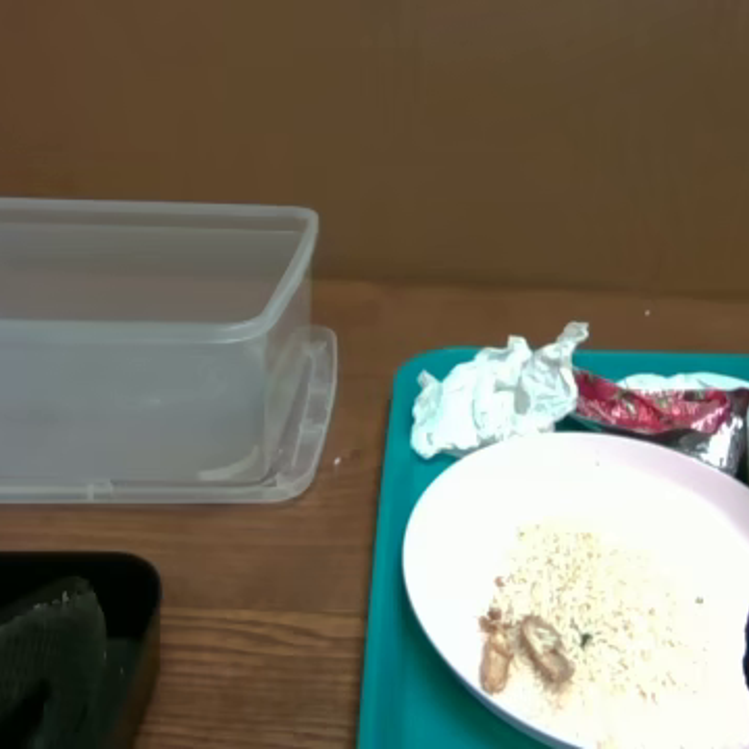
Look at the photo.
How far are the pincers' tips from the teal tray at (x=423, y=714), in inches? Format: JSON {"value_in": 7.3}
